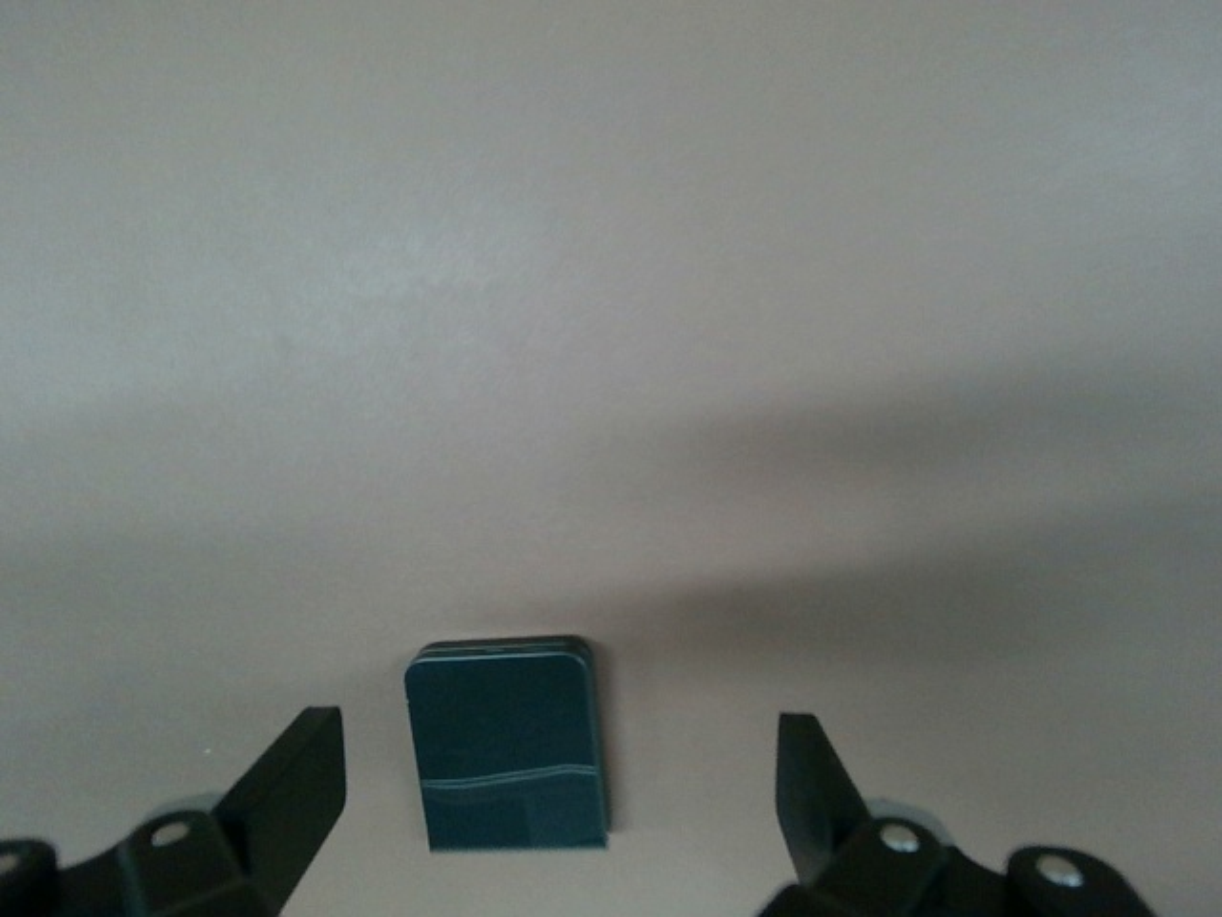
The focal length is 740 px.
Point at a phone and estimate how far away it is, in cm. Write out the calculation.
Location: (510, 747)
Opposite edges: (497, 641), (516, 848)
Size in the image = sqrt((516 - 497)^2 + (848 - 641)^2) = 208 px
True size: about 8.4 cm
Distance from the camera = focal length * true size / size in the image = 740 * 8.4 / 208 = 29.9 cm
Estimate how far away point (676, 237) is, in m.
0.263
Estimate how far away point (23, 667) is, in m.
0.311
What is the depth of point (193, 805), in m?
0.299
